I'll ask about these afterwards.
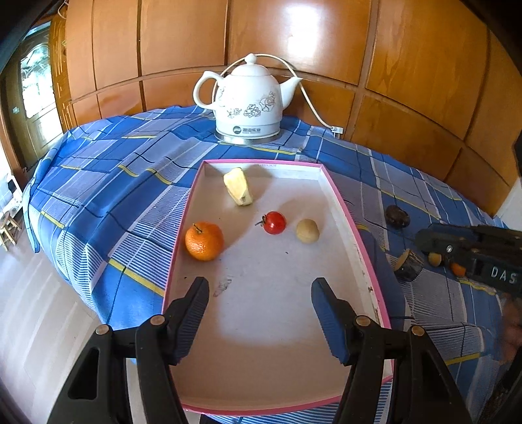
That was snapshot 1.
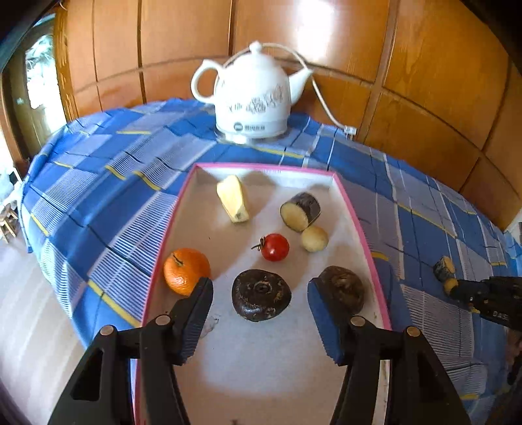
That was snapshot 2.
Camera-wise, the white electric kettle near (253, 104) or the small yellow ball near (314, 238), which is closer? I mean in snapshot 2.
small yellow ball
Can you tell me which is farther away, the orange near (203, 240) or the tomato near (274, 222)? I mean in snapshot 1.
tomato
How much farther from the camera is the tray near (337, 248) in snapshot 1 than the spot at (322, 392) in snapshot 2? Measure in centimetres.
10.9
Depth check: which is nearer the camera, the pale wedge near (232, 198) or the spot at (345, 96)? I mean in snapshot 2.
pale wedge near (232, 198)
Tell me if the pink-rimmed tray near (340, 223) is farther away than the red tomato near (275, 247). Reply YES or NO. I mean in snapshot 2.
YES
